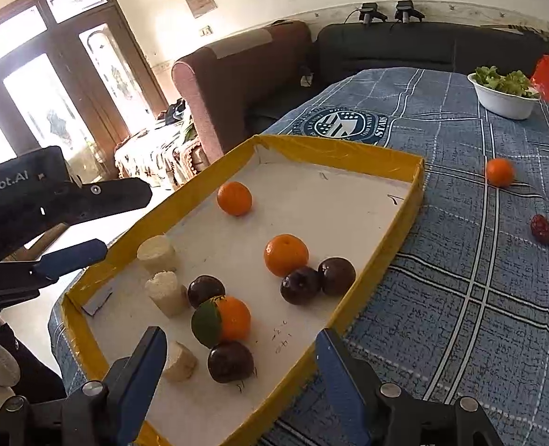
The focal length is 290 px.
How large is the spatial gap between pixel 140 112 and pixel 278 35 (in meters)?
2.117

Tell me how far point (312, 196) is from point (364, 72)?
1.657 ft

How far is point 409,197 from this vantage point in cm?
21.4

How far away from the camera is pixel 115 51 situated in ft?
7.922

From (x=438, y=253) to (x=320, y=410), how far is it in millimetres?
154

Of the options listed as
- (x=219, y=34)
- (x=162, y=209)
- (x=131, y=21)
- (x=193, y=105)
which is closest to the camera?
(x=162, y=209)

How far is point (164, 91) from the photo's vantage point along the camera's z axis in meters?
3.001

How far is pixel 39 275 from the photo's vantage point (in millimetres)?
142

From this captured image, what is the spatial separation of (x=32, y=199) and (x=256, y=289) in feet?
0.594

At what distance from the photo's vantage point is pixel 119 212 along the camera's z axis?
0.427 feet

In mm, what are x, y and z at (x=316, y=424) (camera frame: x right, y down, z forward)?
(29, 117, 139)

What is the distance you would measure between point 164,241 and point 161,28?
3083 mm

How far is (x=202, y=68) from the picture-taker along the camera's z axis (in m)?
1.175

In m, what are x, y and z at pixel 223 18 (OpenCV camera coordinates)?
(-0.353, -1.730, 1.936)

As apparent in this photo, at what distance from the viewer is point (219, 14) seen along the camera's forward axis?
1.922 meters

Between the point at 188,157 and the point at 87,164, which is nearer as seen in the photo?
the point at 188,157

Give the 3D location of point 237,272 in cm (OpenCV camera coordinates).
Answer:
(-3.2, 4.3, 24.7)

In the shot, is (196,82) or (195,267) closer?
(195,267)

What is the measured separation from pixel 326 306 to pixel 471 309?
0.369ft

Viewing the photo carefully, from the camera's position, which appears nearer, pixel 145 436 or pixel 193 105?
pixel 145 436

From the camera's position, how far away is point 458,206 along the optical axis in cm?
24.4

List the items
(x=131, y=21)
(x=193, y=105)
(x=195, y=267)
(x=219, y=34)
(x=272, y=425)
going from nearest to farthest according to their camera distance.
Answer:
(x=272, y=425) → (x=195, y=267) → (x=193, y=105) → (x=219, y=34) → (x=131, y=21)

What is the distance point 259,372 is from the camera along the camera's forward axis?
0.171 m
